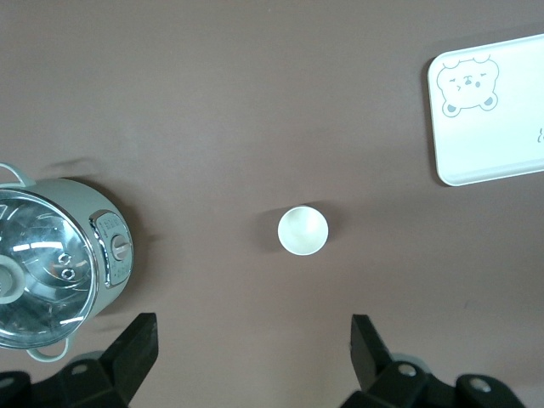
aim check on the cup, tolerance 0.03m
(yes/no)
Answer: no
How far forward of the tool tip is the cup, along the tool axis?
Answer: 0.357m
